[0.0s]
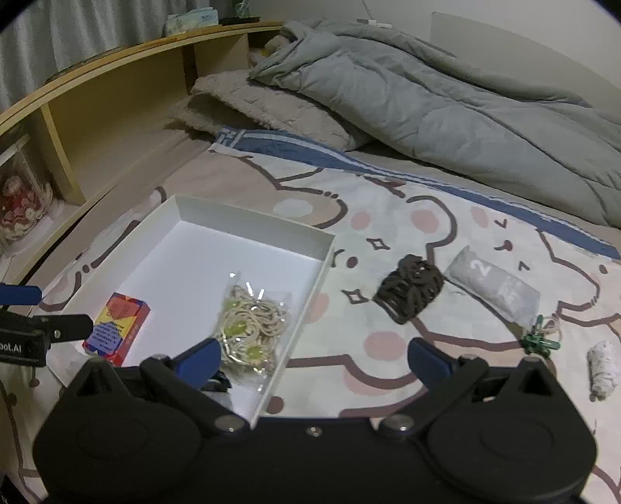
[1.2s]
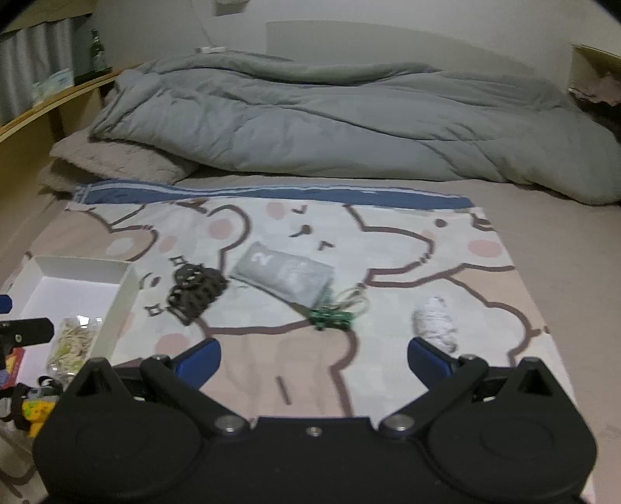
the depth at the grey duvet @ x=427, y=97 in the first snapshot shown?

57.7 centimeters

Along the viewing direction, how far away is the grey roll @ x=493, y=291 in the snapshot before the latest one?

32.5 centimeters

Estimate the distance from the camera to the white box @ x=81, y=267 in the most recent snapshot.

37.4 centimeters

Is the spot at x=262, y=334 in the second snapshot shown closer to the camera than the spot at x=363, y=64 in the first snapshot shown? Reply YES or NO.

YES

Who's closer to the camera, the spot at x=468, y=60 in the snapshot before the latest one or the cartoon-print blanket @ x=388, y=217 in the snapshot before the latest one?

The cartoon-print blanket @ x=388, y=217 in the snapshot before the latest one

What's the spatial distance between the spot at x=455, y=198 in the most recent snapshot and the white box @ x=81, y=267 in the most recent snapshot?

75.4 centimeters

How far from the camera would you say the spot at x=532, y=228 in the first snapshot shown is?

40.4 centimeters

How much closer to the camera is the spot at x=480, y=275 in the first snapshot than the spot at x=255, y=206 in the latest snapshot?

15.9 centimeters

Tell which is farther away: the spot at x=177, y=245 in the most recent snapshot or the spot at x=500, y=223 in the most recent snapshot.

The spot at x=500, y=223 in the most recent snapshot

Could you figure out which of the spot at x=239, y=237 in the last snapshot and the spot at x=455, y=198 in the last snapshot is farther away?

The spot at x=455, y=198 in the last snapshot

